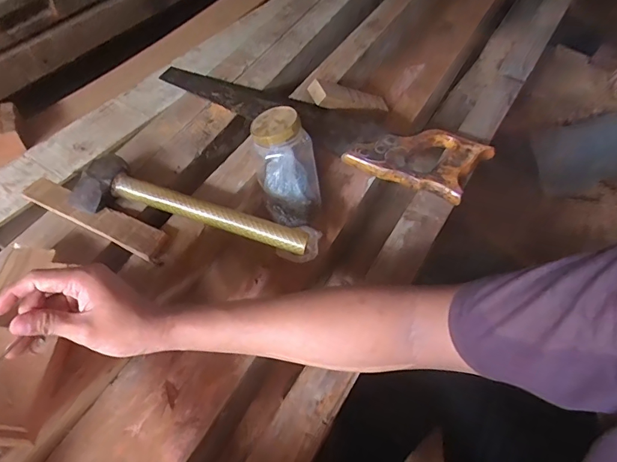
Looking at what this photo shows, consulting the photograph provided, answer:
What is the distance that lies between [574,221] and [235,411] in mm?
1053

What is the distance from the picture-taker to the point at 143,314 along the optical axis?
384mm

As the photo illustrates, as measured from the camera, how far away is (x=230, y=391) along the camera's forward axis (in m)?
0.47

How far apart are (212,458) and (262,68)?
58.6 cm

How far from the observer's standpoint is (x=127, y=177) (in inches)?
20.63

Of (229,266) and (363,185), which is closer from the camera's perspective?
(229,266)

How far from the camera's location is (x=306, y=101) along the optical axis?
2.187 ft

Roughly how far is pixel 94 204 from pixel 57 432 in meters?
0.26

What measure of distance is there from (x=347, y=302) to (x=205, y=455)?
0.24m

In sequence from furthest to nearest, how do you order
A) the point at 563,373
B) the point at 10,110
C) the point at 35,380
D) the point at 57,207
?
1. the point at 10,110
2. the point at 57,207
3. the point at 35,380
4. the point at 563,373

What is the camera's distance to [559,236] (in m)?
1.20

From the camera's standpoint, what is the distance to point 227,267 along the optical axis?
56.8 centimetres

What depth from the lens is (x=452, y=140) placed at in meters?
0.65

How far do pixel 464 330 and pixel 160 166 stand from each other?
444 millimetres

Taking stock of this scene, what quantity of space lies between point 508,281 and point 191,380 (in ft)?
1.14

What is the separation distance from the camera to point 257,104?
2.228ft

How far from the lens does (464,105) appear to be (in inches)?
36.11

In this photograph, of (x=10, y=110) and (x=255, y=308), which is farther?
(x=10, y=110)

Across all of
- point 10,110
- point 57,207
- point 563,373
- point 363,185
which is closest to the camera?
point 563,373

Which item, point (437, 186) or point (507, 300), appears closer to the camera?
point (507, 300)

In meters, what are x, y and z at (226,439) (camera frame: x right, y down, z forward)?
(-0.094, 0.236, 0.476)

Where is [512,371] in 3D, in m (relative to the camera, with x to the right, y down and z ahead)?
(0.156, 0.108, 0.346)

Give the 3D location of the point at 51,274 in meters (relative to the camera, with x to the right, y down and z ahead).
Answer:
(-0.228, 0.039, 0.358)
